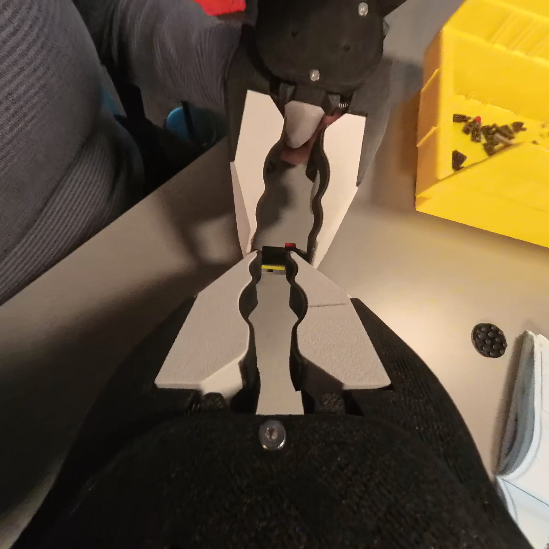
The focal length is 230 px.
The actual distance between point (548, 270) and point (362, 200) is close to 218 millimeters.
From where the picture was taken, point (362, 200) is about 242 millimeters away.
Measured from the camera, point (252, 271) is 119 millimeters away.
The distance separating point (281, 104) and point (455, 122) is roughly 268 millimeters.
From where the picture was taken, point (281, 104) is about 144 millimeters away.
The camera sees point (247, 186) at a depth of 142 millimeters.
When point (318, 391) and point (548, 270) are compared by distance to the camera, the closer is point (318, 391).
